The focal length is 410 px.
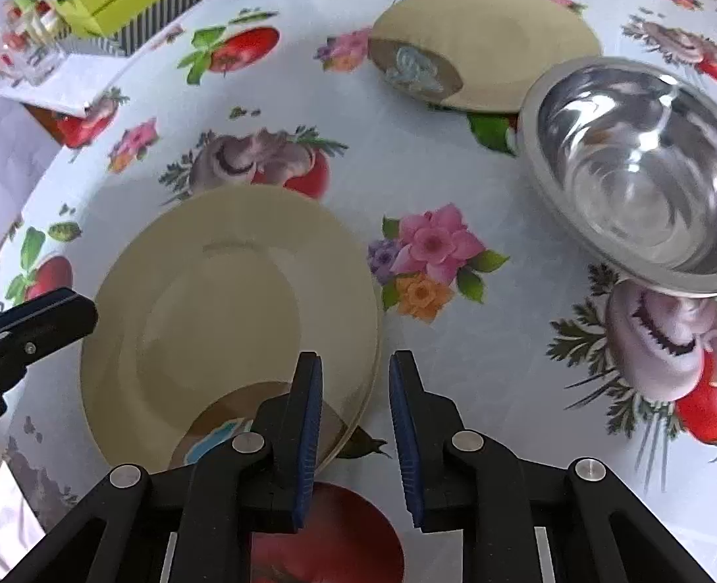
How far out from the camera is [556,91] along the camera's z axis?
0.498ft

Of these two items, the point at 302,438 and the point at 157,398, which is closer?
the point at 302,438

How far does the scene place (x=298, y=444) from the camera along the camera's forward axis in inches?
3.23

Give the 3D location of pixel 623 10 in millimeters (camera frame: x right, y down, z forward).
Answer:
(225, -227, 222)

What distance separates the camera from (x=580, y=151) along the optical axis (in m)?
0.171

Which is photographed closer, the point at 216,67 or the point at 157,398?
the point at 157,398

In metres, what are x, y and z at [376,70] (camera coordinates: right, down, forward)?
(0.012, -0.141, 0.234)

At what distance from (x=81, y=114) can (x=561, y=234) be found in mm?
462

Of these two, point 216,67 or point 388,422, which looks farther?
point 216,67

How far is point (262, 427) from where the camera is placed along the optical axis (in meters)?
0.090

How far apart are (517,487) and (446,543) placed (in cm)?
8.5

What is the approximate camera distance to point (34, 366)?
0.203 metres

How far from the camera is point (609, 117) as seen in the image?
0.520 feet

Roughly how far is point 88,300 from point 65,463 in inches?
4.17

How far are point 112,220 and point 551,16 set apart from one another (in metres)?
0.330

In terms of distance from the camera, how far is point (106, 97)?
1.009 feet

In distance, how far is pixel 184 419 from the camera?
0.161 metres

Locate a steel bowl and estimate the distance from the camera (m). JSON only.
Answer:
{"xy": [648, 180], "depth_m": 0.163}
